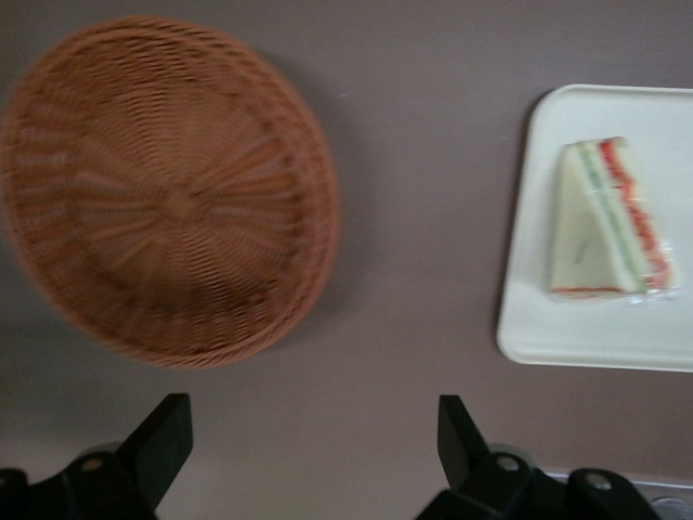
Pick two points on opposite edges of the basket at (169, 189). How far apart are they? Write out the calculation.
True size ~ 28.8 cm
Edges: (46, 53), (291, 327)
Size in pixels = sqrt((291 - 46)**2 + (327 - 53)**2) = 368 px
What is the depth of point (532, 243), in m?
0.40
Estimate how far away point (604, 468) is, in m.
0.47
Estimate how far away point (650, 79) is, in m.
0.36
